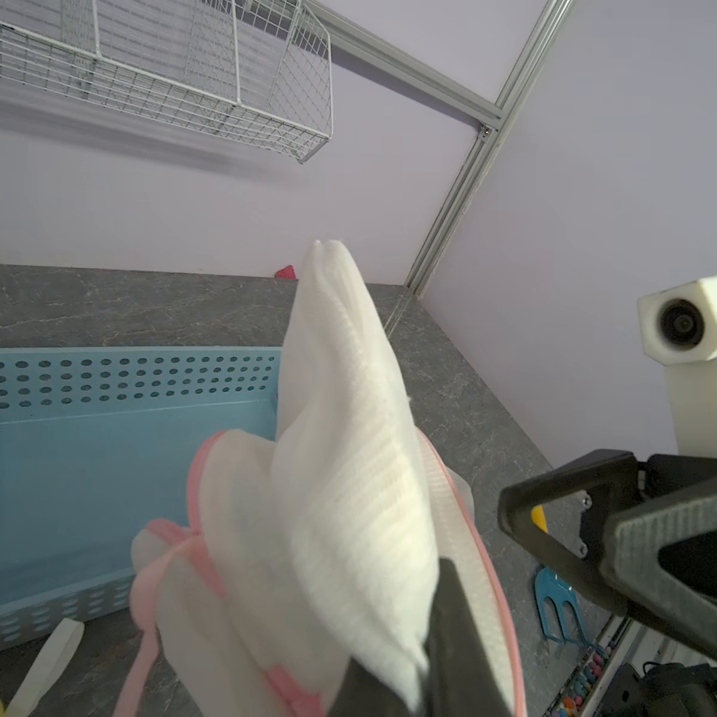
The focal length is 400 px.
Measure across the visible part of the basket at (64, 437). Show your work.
Real size ≈ 21.3 cm
Opposite edges: (85, 348), (87, 619)
Size in the image = √((87 − 85)² + (619 − 348)²) = 271 px
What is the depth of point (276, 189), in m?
0.65
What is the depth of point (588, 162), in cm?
69.3
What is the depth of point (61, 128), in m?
0.46
